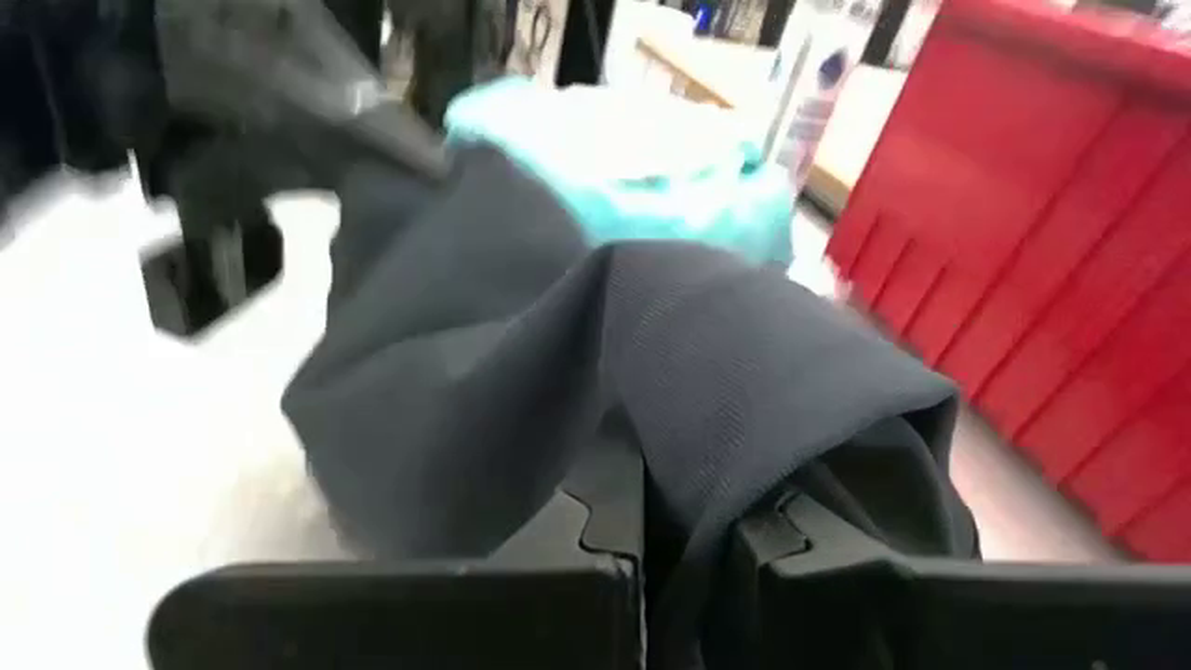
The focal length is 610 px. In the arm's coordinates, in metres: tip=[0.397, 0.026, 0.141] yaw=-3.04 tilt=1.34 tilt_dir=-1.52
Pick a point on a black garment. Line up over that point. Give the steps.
Black garment: pixel (615, 373)
Going straight down, the gripper lands at: (657, 441)
Offset right in the image ≈ -0.011 m
Offset up in the image ≈ -0.003 m
Image right, in the arm's axes = (cos(yaw), sin(yaw)) = (cos(-3.04), sin(-3.04)) = (-0.995, -0.101)
Image up, in the arm's axes = (-sin(yaw), cos(yaw)) = (0.101, -0.995)
Move = offset right * image right + offset up * image up = -0.011 * (-0.995, -0.101) + (-0.003) * (0.101, -0.995) = (0.011, 0.004) m
Target = tip + move = (0.397, 0.026) + (0.011, 0.004) = (0.408, 0.030) m
Distance to move = sqrt(0.011^2 + 0.004^2) = 0.012 m
Lined up already (within 0.02 m)? 0.012 < 0.02, so yes
